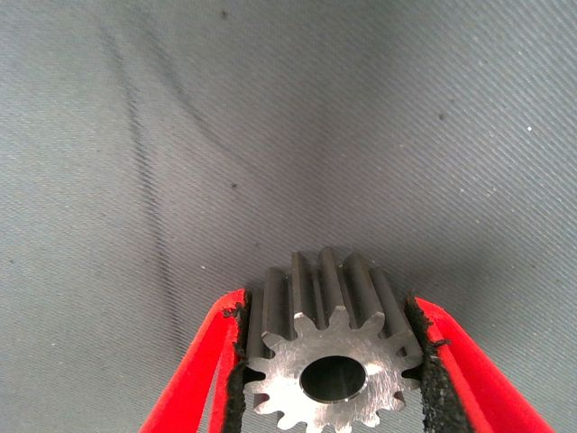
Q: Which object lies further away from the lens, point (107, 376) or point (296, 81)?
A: point (107, 376)
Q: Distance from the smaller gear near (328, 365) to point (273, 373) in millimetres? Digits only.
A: 15
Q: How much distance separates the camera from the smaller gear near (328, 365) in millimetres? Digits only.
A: 83
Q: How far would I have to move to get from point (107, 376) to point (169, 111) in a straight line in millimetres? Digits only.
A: 92
